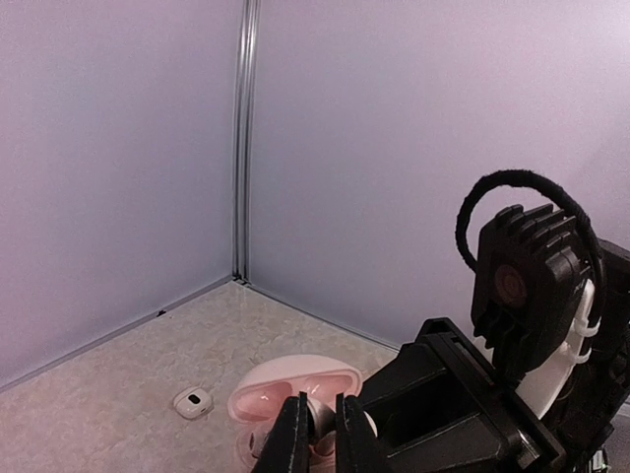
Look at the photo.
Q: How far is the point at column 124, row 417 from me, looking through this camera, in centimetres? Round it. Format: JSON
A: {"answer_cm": 41}
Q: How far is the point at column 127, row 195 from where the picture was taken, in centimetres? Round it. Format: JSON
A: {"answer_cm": 58}
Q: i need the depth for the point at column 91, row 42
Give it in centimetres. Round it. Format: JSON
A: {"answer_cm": 42}
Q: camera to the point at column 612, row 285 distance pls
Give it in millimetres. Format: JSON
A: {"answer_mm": 134}
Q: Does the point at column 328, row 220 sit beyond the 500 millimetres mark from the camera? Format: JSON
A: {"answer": true}
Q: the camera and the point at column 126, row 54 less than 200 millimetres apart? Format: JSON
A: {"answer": false}
